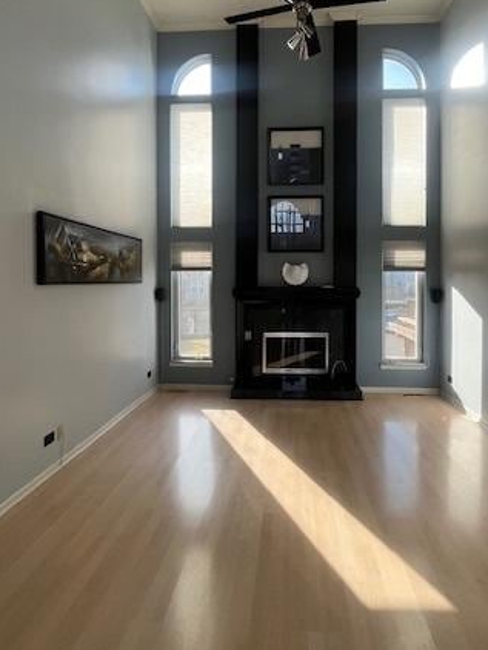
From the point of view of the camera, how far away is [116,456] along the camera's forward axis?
3.90 meters

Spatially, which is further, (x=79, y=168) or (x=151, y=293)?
(x=151, y=293)

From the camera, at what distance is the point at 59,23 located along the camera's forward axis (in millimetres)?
3371

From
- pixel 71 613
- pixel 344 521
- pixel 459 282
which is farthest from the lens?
pixel 459 282

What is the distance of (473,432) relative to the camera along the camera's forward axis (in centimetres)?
439

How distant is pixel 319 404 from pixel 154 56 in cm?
520

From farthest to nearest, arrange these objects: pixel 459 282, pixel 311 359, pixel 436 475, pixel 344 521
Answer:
pixel 311 359 → pixel 459 282 → pixel 436 475 → pixel 344 521

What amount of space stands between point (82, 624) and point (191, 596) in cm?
47

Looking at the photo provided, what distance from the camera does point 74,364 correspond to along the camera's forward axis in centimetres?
388

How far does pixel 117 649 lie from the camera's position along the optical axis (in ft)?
6.26

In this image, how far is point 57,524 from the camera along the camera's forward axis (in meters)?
2.88

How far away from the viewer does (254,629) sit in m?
1.98

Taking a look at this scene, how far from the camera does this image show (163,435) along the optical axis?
14.4 feet

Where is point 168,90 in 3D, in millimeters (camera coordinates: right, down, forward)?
(-1050, -3321, 5894)

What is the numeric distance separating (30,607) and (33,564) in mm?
350

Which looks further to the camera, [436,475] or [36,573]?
[436,475]

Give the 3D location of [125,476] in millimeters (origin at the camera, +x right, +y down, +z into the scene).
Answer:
(-894, 1141, 3502)

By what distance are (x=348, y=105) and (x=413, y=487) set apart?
479 centimetres

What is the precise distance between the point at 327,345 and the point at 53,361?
3548 millimetres

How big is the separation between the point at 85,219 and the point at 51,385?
1.52 metres

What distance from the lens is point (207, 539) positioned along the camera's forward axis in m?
2.64

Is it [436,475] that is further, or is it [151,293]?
[151,293]

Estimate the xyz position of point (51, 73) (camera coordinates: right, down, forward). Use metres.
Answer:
(-1.49, -1.97, 3.31)
